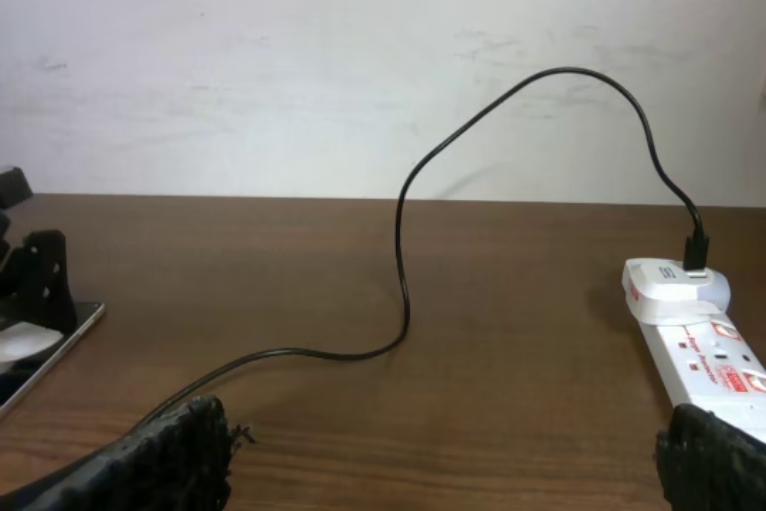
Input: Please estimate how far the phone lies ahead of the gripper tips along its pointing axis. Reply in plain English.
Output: The phone: 0.201 m.
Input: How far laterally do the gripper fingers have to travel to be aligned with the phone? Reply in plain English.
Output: For the phone: 0.321 m to the left.
